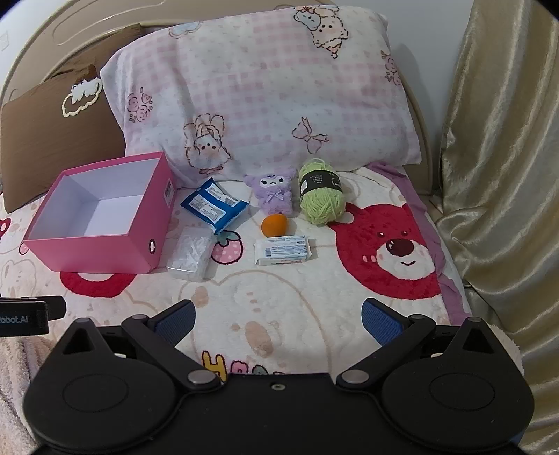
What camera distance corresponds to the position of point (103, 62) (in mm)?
412

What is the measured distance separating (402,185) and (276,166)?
270 mm

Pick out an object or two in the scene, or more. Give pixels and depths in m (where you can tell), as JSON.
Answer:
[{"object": "empty pink box", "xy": [94, 254], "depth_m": 0.363}, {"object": "gold curtain", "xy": [500, 175]}, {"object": "brown pillow", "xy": [45, 140]}, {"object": "white tissue pack", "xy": [282, 249], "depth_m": 0.414}, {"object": "blue packet", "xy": [215, 205], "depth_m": 0.473}, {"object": "bear-print blanket", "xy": [384, 245], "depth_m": 0.421}]

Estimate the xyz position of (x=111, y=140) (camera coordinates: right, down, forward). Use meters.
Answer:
(-0.419, -0.268, 0.526)

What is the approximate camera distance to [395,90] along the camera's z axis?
448 millimetres

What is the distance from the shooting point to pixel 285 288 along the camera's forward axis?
1.290 ft

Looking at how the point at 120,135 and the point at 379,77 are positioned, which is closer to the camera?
the point at 379,77

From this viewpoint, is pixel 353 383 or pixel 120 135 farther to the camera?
pixel 120 135

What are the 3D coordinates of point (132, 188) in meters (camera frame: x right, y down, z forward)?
(-0.322, -0.128, 0.510)

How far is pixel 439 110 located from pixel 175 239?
2.785ft

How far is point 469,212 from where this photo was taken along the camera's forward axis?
2.040 feet

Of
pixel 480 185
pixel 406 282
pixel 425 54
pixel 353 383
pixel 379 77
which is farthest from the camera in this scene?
pixel 480 185

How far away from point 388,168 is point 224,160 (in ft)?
1.130

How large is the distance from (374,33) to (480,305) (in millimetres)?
696

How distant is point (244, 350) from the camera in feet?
1.108

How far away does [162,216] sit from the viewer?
0.446 m

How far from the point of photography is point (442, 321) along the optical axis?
1.098 feet

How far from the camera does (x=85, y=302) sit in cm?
37.2
